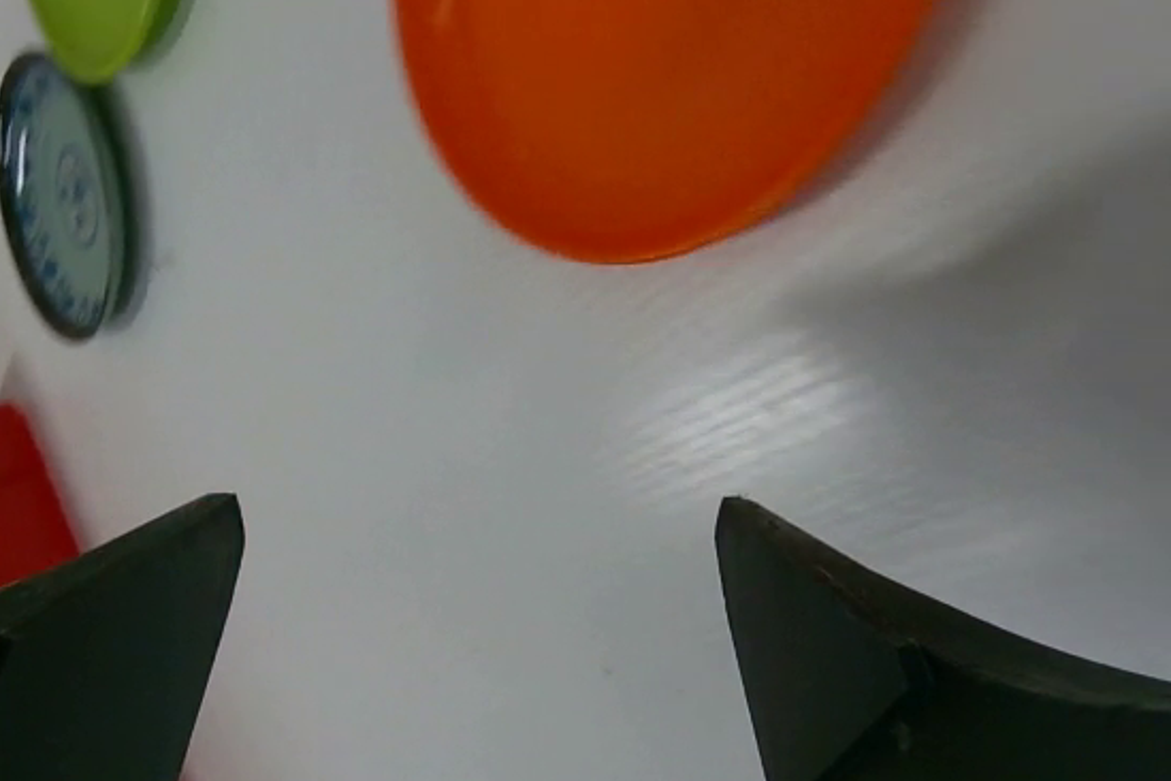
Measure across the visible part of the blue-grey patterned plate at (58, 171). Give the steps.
Real size ≈ 14.7 cm
Opposite edges: (40, 53), (87, 338)
Size in pixels = √((87 − 40)² + (338 − 53)²) = 289 px
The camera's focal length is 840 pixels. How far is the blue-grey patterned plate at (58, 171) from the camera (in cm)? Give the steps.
Depth = focal length × real size ÷ size in pixels = 840 × 14.7 ÷ 289 = 42.7 cm
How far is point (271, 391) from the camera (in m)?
0.359
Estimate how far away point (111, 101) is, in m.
0.406
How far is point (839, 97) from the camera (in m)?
0.169
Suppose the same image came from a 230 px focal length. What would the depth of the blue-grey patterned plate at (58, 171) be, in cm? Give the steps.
Depth = focal length × real size ÷ size in pixels = 230 × 14.7 ÷ 289 = 11.7 cm
